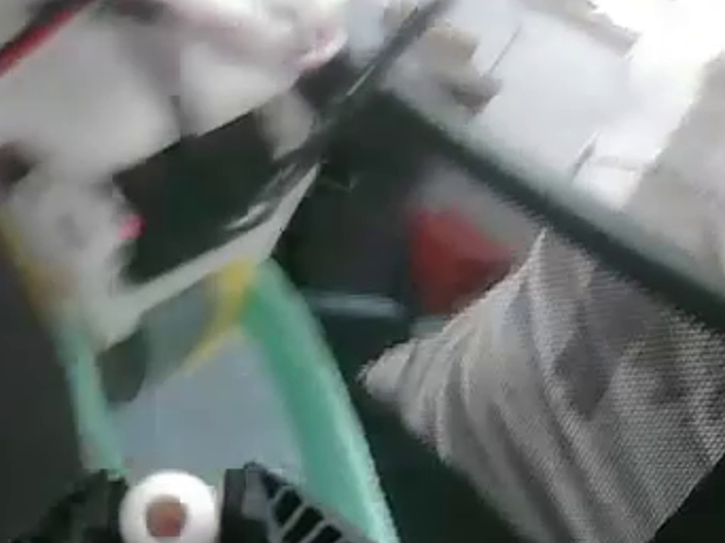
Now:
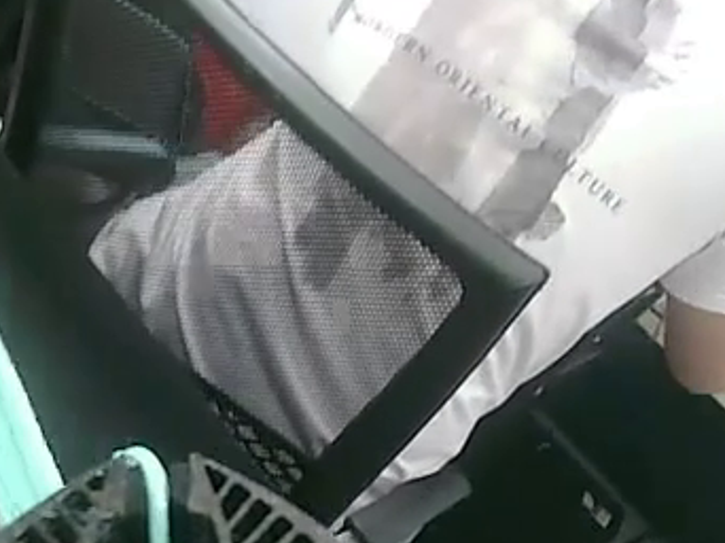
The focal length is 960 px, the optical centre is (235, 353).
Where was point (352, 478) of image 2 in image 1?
out of view
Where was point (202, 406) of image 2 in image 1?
[482, 526]
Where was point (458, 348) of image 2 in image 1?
out of view
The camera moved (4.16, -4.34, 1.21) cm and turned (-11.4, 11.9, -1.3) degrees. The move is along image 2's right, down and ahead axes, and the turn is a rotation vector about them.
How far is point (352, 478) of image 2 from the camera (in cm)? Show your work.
In image 1: out of view, so can't triangulate
Depth ≈ 64.5 cm
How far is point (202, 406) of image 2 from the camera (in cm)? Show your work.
In image 1: (482, 526)
Lens distortion: small
Corrected for the turn = (482, 526) rotated by (11.4, -11.9, 1.3) degrees = (273, 333)
Disparity in y = 333 - 406 = -73 px
Pixels from centre = 333 - 353 = -20 px
Depth = (focal length * move down - pixels from centre * move ahead) / disparity = (960 * (-4.34) - (-20) * 1.21) / (-73) = (-4166.4 - (-24.2)) / (-73) = -4142.2 / (-73) = 56.7 cm
